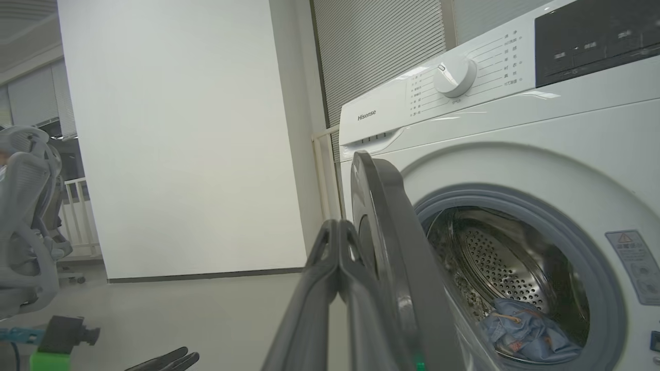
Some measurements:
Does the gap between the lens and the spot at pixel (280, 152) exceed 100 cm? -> Yes
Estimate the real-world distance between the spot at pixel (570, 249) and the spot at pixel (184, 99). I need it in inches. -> Approximately 81.7 in
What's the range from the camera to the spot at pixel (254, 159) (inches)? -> Approximately 67.3 in
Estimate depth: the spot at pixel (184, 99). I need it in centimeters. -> Approximately 174.5 cm
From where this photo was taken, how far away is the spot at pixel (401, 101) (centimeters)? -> Approximately 43.3 cm
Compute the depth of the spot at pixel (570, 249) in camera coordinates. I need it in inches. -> Approximately 10.8 in
